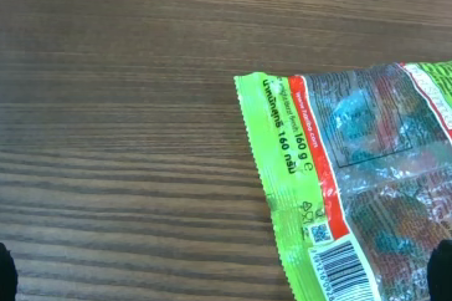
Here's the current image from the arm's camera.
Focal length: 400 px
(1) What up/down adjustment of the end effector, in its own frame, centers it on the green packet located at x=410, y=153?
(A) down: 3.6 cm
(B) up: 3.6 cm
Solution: (A) down: 3.6 cm
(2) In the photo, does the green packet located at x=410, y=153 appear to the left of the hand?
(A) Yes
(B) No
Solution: (B) No
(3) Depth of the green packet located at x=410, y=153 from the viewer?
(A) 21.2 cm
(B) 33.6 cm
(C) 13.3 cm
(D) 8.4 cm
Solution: (A) 21.2 cm
